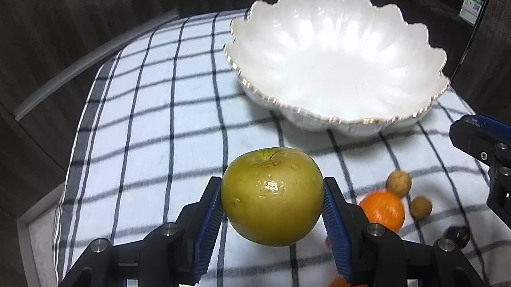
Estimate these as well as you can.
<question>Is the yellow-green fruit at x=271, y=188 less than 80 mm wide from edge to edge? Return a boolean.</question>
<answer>True</answer>
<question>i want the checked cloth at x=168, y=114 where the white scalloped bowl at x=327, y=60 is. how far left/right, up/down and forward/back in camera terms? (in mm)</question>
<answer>right by 216, up by 82, forward by 50</answer>
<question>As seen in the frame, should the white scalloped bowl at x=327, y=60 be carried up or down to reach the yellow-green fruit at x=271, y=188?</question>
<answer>down</answer>
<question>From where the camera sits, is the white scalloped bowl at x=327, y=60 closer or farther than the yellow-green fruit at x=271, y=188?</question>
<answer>farther</answer>
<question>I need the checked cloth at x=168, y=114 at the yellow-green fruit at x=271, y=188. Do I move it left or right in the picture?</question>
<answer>right</answer>
